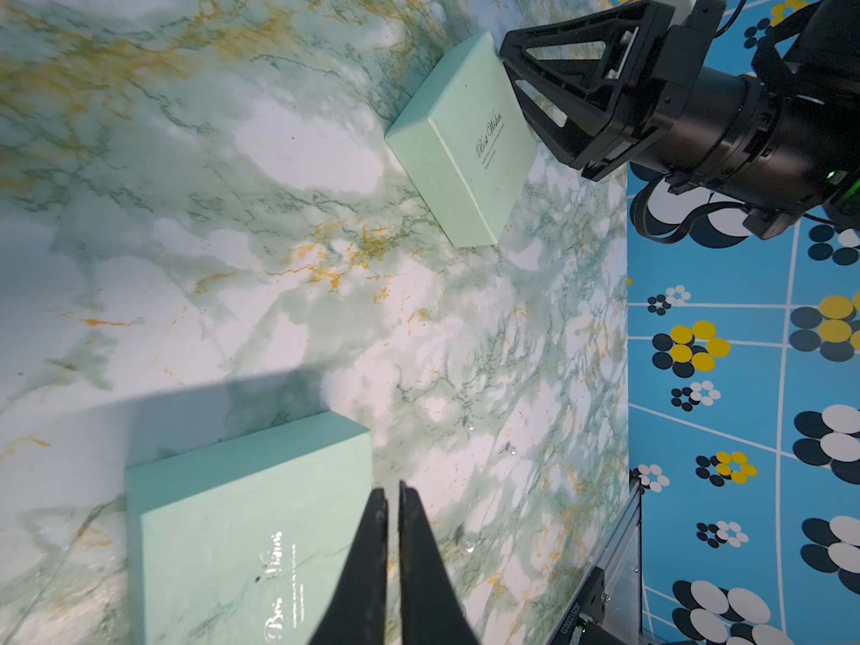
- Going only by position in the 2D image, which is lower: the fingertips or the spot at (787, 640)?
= The spot at (787, 640).
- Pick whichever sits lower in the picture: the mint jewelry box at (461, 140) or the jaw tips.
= The jaw tips.
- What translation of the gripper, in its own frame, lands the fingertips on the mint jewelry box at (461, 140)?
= Right by 4.8 centimetres, up by 7.4 centimetres, forward by 17.2 centimetres.
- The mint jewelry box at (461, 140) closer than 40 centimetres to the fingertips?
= Yes.
